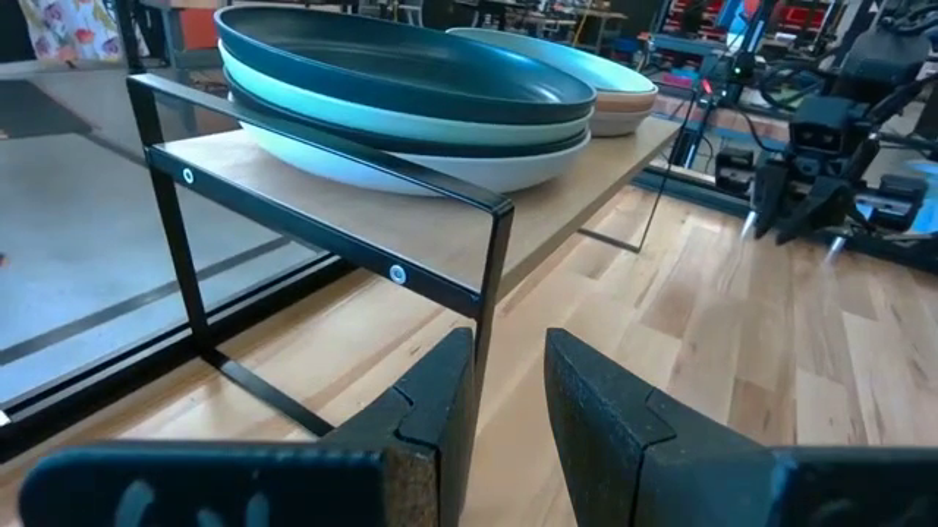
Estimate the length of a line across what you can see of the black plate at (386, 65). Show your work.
True span ~ 16.2 cm
Edge pixels: (218, 31), (590, 105)
Span in the image = sqrt((590 - 218)**2 + (105 - 31)**2) = 379 px
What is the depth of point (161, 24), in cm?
302.1
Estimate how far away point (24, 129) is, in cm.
284.3
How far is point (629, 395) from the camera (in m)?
0.072
